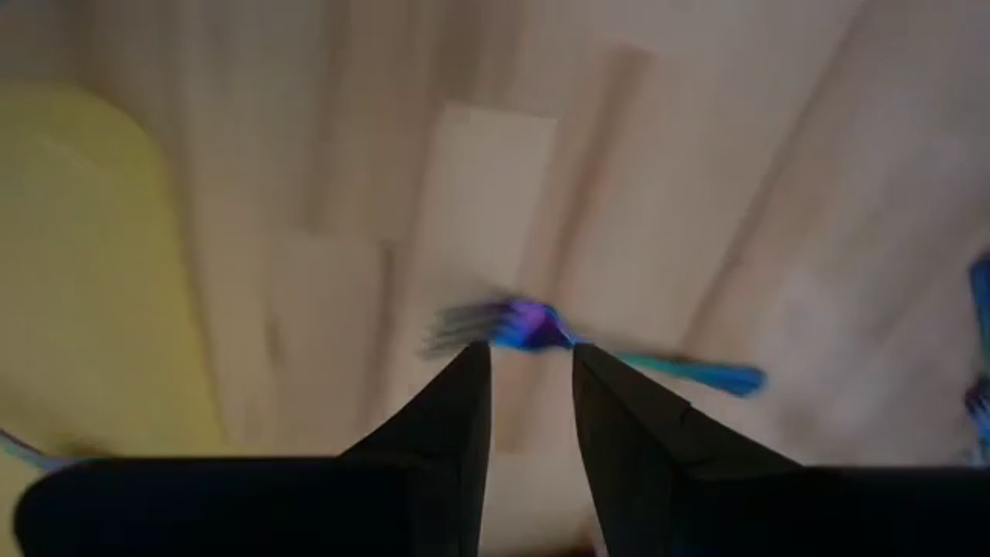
The gripper tips — how far from the fork at pixel [514, 322]?
Answer:
101 mm
